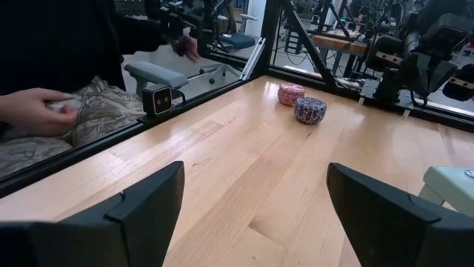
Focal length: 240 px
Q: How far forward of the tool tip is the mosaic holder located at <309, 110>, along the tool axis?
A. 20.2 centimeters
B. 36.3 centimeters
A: B
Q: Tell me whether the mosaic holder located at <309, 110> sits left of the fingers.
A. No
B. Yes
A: A
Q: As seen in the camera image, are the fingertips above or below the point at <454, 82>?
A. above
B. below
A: B
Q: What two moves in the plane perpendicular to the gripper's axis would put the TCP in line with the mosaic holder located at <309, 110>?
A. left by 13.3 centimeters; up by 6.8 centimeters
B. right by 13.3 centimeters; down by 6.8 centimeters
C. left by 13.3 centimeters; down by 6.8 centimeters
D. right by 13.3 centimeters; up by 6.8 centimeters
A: B
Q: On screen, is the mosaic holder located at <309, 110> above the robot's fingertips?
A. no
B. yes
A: B
